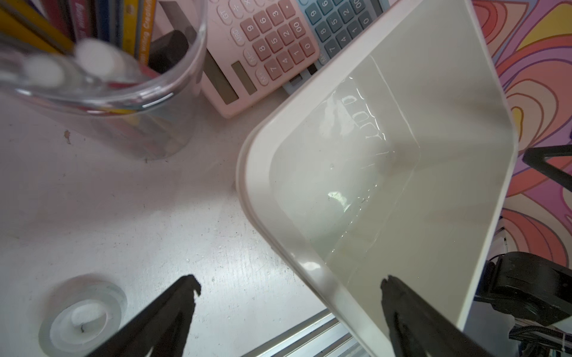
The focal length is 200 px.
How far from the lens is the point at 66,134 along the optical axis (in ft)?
0.542

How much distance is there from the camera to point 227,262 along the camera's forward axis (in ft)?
0.716

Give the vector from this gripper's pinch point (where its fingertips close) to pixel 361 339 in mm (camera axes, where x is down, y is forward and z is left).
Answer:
(35, 15, -42)

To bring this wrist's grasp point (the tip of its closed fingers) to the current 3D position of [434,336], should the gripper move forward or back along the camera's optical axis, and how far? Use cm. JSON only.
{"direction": "back", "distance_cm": 3.3}

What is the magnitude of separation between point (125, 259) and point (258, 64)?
0.217 m

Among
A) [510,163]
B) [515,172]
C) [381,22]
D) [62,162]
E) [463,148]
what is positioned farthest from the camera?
[515,172]

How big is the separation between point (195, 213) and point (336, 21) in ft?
0.887

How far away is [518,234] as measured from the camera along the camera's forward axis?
0.537 m

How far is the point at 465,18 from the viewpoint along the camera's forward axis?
7.50 inches

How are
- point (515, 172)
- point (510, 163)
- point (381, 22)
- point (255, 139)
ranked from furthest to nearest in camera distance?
point (515, 172)
point (510, 163)
point (381, 22)
point (255, 139)

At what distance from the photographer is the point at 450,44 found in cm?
21.2

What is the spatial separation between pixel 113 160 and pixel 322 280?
199mm

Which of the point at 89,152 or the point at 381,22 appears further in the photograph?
the point at 89,152

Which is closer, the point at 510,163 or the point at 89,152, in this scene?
the point at 89,152

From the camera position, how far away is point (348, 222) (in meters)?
0.298

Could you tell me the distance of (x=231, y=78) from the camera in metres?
0.201

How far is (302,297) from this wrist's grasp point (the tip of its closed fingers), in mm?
191

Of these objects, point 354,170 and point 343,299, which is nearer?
point 343,299

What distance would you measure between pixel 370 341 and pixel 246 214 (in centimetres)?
10.0

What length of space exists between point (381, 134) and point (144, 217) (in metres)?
0.346

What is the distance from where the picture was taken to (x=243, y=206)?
3.44 inches

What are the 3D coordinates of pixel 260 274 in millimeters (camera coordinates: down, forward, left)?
(108, 234, 30)

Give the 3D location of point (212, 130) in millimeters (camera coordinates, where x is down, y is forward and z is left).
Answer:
(-46, 218, 81)

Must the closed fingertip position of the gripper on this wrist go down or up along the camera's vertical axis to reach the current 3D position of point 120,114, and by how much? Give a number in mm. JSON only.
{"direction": "up", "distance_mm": 73}

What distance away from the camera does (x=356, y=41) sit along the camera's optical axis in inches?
4.84

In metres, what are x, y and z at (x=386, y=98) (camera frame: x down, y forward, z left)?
(-0.108, 0.299, -0.149)
